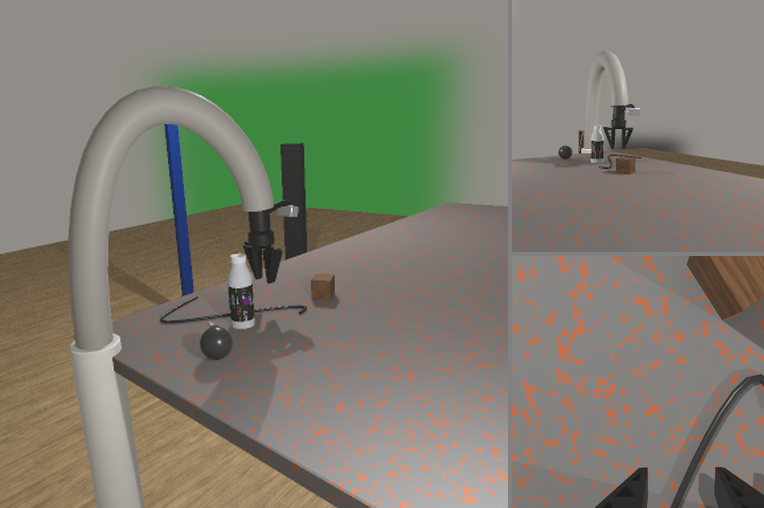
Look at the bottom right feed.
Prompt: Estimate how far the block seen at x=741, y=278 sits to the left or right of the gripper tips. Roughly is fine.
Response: For the block seen at x=741, y=278: 3 cm right.

